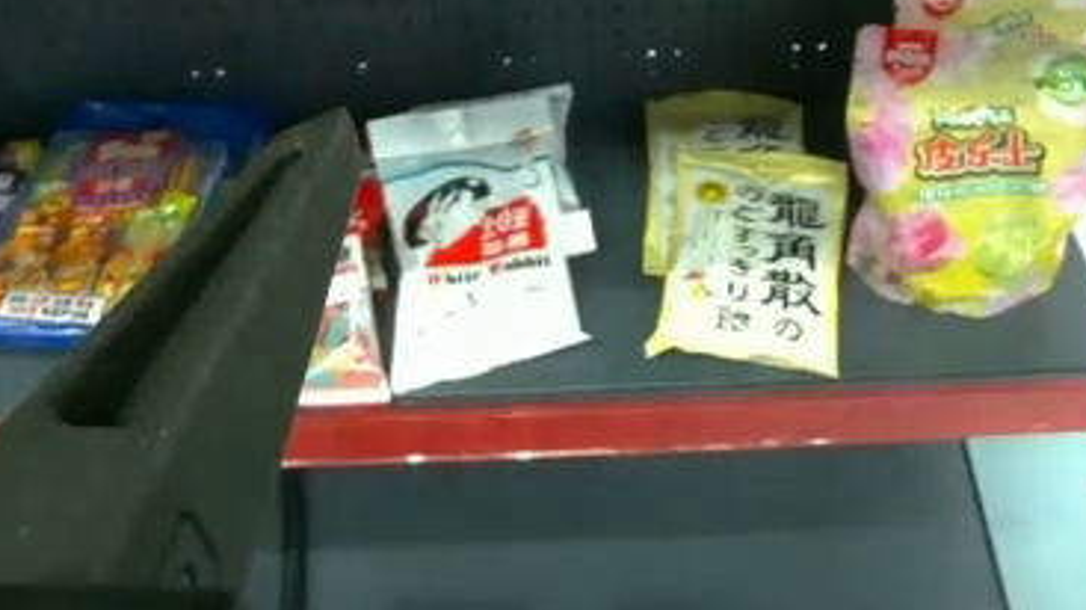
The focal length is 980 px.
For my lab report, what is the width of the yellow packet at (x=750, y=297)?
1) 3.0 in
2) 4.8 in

2

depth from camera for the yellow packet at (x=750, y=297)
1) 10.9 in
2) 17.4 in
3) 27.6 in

3

